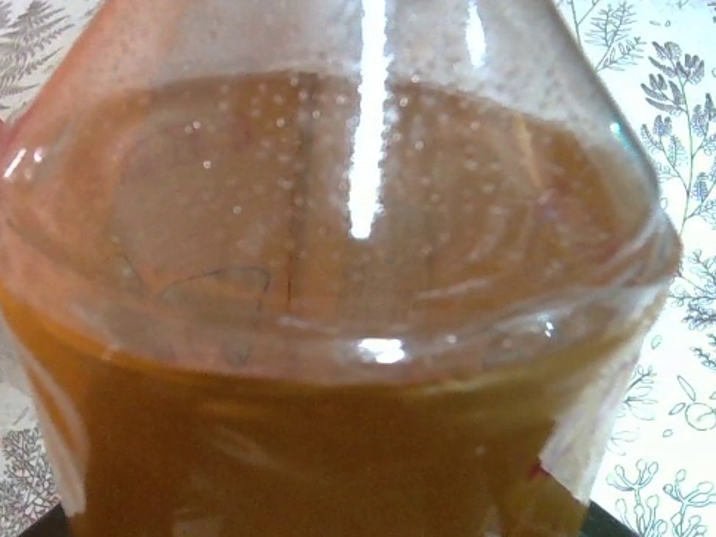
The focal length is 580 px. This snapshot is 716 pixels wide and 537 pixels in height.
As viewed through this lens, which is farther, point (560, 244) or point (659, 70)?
point (659, 70)

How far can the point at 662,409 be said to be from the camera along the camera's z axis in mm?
193

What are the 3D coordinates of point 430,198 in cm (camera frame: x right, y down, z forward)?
(2.8, -2.7, 22.9)

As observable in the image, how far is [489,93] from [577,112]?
0.039 meters

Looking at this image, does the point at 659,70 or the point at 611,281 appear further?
the point at 659,70

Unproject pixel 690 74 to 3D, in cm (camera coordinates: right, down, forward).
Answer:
(14.7, -8.6, 26.7)

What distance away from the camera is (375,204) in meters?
0.226

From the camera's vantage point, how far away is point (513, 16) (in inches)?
11.80

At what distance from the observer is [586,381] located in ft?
0.653

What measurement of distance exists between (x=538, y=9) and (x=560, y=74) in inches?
2.23

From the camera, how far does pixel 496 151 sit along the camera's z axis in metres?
0.242

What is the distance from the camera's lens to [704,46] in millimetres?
274

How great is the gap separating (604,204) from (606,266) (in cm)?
2.9

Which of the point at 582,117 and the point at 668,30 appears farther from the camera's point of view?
the point at 668,30

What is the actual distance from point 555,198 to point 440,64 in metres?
0.088

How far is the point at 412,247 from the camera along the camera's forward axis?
0.216 meters

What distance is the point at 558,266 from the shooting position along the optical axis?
0.214 m
